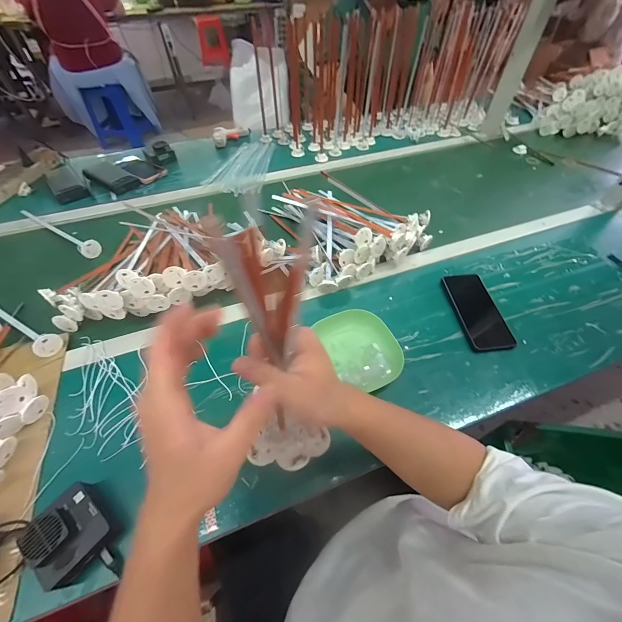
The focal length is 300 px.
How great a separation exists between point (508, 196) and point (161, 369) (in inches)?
39.66

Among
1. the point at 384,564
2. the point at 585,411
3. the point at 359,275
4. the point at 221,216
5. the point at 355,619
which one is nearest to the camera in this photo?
the point at 355,619

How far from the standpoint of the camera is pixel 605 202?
0.78 metres

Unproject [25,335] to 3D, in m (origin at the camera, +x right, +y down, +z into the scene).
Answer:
(-0.494, 0.042, 0.519)

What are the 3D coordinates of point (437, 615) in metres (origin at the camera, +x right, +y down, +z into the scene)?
(0.095, 0.229, 0.226)

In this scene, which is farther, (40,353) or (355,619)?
(40,353)

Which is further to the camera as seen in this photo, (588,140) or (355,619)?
(588,140)

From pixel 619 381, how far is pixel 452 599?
173.0 cm

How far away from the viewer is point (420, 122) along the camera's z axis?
1073 millimetres

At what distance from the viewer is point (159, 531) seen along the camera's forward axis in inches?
7.77

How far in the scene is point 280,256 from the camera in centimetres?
63.8

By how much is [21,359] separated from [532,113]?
1724 mm

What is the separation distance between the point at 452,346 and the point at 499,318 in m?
0.10

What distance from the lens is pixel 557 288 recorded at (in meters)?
0.60

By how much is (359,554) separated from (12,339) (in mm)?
661

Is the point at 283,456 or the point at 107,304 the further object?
the point at 107,304

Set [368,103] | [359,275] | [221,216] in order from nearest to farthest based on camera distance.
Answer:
[359,275], [221,216], [368,103]

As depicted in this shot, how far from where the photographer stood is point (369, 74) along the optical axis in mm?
944

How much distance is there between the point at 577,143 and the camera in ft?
3.50

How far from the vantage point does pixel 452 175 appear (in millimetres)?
871

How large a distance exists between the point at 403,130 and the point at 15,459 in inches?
50.35

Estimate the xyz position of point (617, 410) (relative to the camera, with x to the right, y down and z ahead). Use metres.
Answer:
(1.307, 0.422, 1.279)

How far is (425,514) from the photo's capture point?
0.42 meters
